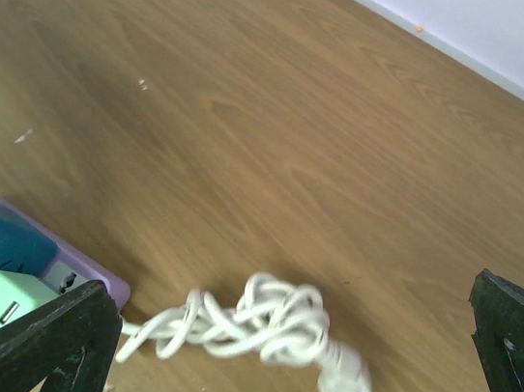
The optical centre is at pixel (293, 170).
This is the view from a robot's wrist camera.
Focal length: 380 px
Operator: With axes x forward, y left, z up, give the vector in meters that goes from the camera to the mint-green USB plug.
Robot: (0.213, 0.160, -0.070)
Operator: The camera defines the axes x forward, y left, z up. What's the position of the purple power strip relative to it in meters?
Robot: (0.260, 0.153, -0.068)
